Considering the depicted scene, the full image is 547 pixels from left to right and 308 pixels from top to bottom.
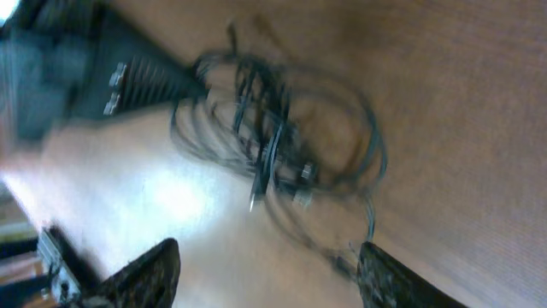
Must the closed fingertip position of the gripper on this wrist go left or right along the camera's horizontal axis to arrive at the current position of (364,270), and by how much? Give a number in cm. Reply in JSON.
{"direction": "right", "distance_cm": 3.0}

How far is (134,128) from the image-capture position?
39.9cm

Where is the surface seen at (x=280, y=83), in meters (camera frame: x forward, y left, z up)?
(0.271, -0.010, 0.068)

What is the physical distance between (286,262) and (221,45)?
241mm

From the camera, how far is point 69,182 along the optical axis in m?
0.51

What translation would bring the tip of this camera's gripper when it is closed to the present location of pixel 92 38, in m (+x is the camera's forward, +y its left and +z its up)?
(0.041, 0.088, 0.091)

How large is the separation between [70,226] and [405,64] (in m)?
0.60

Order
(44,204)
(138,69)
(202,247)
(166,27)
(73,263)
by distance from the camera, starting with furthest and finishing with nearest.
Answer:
(44,204) > (73,263) > (166,27) > (202,247) > (138,69)

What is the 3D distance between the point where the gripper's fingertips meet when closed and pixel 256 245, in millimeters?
206

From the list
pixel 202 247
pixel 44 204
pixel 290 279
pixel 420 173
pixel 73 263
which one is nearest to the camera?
pixel 420 173

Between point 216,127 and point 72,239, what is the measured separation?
1.336 feet

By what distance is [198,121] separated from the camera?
331mm

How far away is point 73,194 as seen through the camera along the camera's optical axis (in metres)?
0.50

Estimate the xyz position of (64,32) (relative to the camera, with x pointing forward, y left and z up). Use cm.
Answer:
(12.6, 9.5, 5.5)

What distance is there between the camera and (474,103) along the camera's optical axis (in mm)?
191

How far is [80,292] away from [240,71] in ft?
1.45

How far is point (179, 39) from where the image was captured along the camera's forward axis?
13.64 inches

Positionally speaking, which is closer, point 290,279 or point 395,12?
point 395,12

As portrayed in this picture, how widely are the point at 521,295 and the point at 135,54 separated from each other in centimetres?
28.4

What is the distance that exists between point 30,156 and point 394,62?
74.4cm

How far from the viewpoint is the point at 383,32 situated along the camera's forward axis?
22.1 cm

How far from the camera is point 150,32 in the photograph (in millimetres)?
375

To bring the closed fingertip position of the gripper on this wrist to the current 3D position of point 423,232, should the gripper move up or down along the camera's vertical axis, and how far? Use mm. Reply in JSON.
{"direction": "down", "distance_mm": 25}

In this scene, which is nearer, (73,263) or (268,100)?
(268,100)

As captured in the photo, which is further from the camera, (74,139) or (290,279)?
(74,139)

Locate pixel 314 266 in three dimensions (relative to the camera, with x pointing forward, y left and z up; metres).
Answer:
(0.257, -0.040, -0.105)

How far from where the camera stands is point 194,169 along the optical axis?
33.7cm
